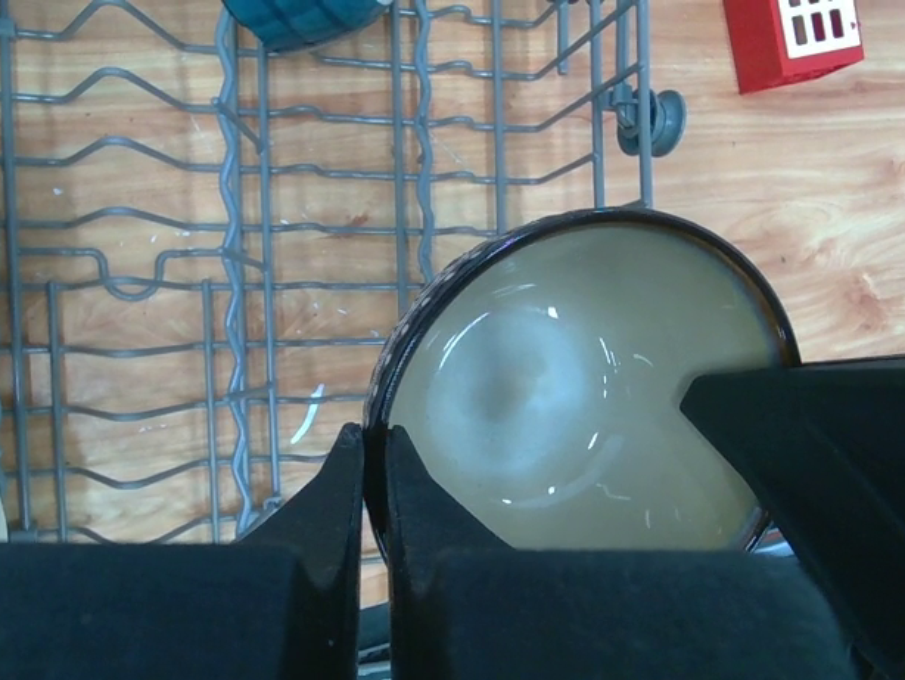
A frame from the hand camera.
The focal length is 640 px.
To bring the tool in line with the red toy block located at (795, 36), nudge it right.
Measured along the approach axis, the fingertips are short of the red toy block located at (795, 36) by thirty centimetres.
